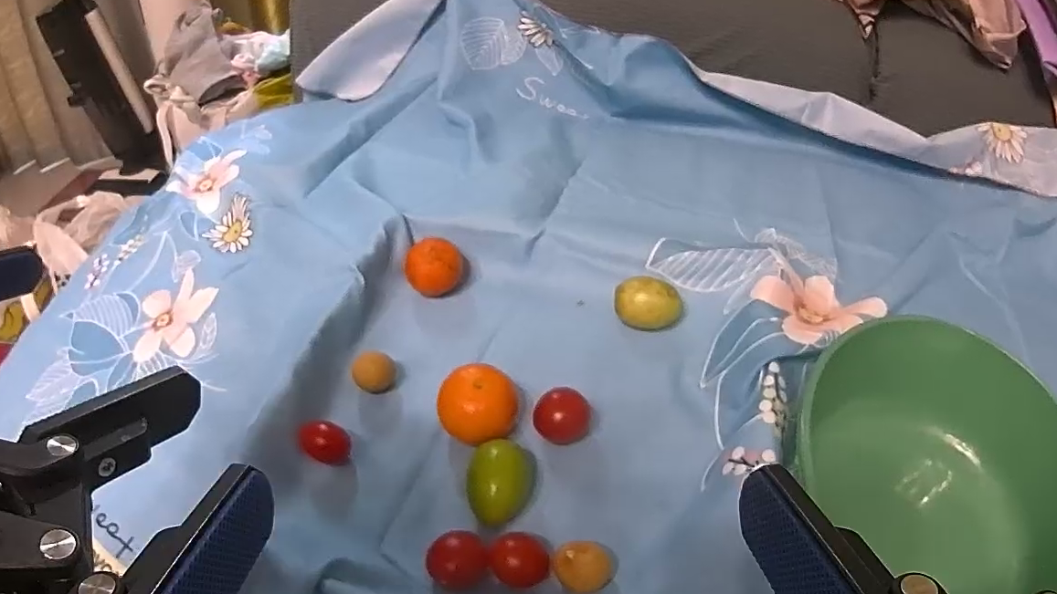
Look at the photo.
Someone facing the camera is told to glance toward the green bowl @ 934,447. With 12 o'clock straight ahead, should they glance nearer 3 o'clock or 9 o'clock?
(a) 9 o'clock
(b) 3 o'clock
a

Suppose the image were accidentally flipped left-to-right. On which side of centre would the green bowl @ 934,447 then be, right or left?
(a) right
(b) left
b

